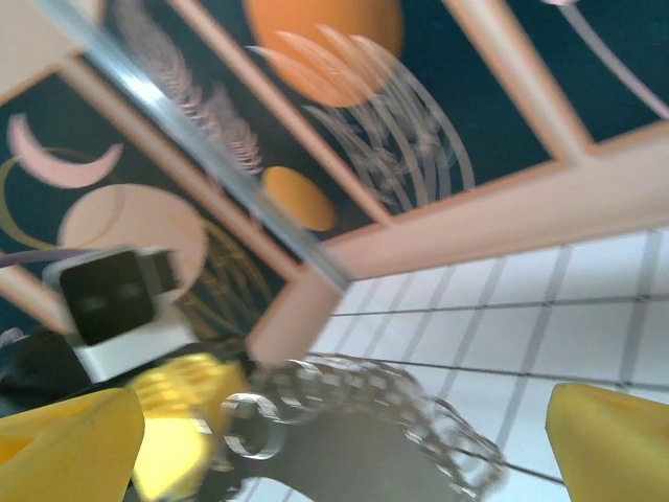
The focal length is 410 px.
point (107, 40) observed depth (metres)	0.783
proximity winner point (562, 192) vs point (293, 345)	point (562, 192)
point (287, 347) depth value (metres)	0.914
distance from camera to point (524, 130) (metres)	0.489
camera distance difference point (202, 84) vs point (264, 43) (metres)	0.147
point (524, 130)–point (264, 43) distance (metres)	0.380
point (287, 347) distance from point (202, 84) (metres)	0.559
